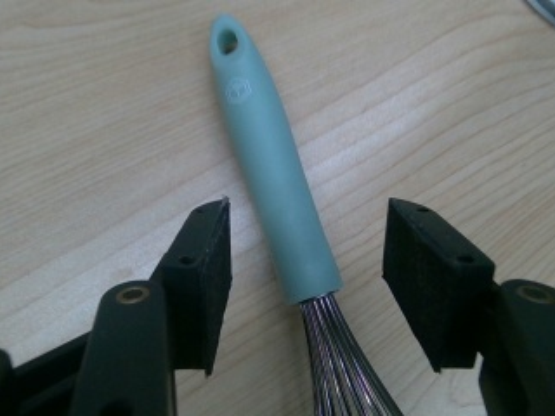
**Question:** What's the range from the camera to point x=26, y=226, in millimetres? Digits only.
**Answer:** 152

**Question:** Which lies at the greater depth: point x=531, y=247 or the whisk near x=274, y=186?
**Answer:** point x=531, y=247

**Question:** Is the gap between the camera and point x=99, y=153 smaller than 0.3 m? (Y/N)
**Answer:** Y

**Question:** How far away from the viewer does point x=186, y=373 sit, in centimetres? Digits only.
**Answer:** 14.6

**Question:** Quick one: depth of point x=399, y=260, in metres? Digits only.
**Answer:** 0.096

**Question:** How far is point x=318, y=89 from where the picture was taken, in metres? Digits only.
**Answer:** 0.174

